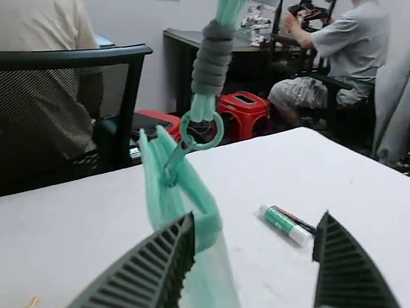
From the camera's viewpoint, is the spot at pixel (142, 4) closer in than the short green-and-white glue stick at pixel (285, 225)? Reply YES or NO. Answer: NO.
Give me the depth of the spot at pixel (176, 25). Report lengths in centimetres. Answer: 245.6 cm.
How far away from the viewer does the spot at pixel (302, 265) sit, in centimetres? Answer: 39.1 cm.
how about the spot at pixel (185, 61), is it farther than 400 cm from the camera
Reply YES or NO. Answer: NO.
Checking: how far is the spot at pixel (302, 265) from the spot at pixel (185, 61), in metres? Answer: 2.256 m.
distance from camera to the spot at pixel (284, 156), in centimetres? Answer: 64.6 cm.
